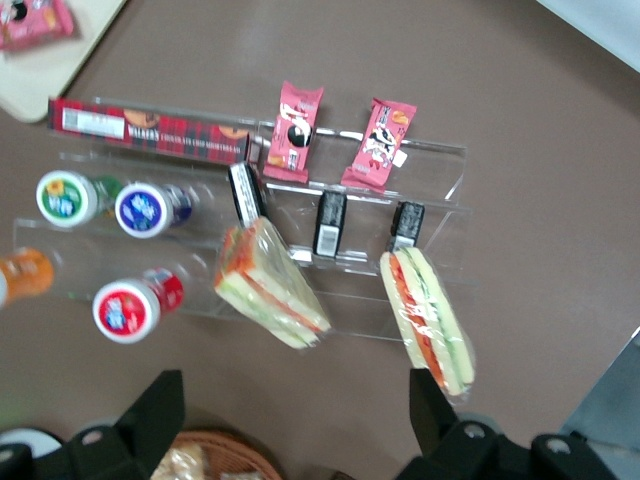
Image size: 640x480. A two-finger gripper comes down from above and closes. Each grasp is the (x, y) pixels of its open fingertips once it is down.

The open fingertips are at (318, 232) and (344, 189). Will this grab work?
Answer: No

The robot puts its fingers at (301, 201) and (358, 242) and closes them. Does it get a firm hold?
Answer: Yes

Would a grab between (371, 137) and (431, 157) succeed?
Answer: No

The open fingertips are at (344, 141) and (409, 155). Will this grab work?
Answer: Yes

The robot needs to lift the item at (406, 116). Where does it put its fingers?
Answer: [[354, 138], [401, 156]]

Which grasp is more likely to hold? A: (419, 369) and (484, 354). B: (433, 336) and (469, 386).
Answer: A

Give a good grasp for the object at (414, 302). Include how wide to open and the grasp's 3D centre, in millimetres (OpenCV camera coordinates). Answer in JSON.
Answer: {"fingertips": [[401, 363], [475, 346]], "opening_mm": 69, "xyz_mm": [105, 105, 353]}

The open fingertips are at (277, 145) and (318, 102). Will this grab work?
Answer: No

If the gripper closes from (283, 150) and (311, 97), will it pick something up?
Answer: No

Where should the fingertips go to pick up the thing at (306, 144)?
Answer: [[269, 129], [320, 139]]

